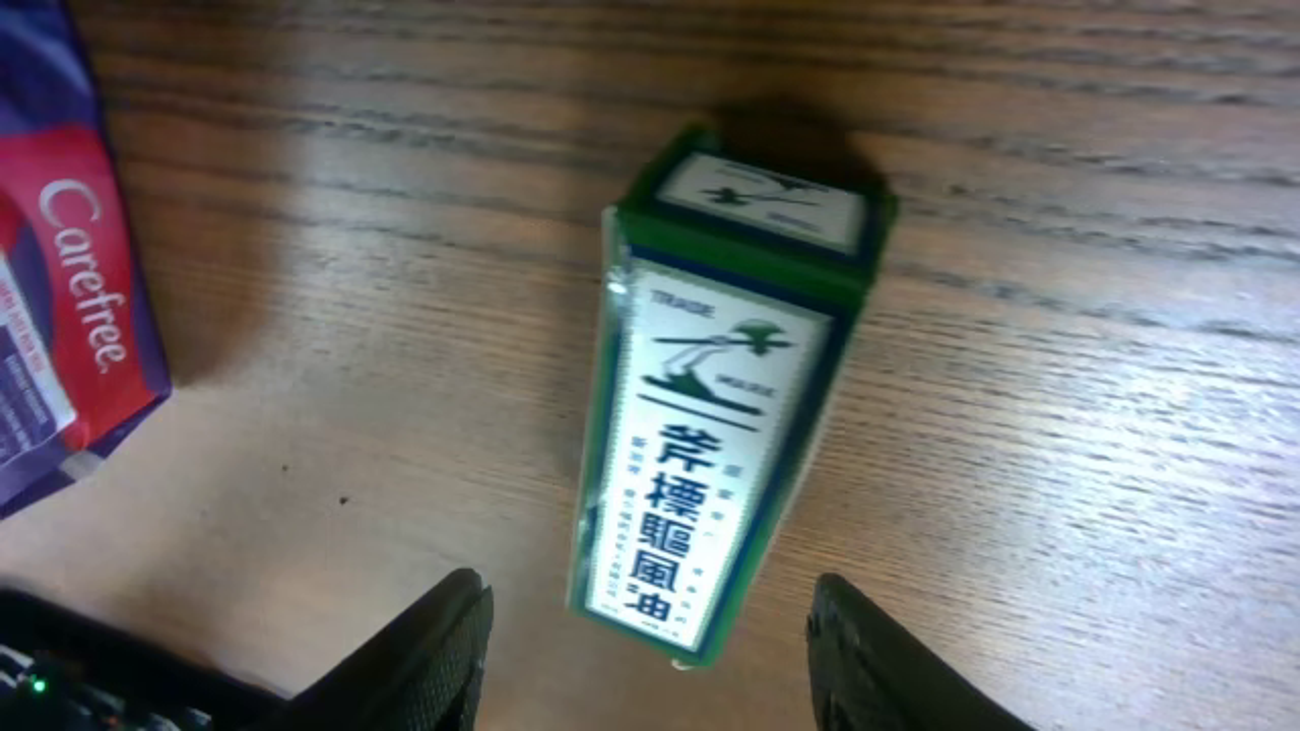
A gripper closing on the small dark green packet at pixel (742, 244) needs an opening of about 3.0 cm.
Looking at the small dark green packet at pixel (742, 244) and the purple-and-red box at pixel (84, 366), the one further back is the purple-and-red box.
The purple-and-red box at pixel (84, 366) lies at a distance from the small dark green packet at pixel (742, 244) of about 16.9 cm.
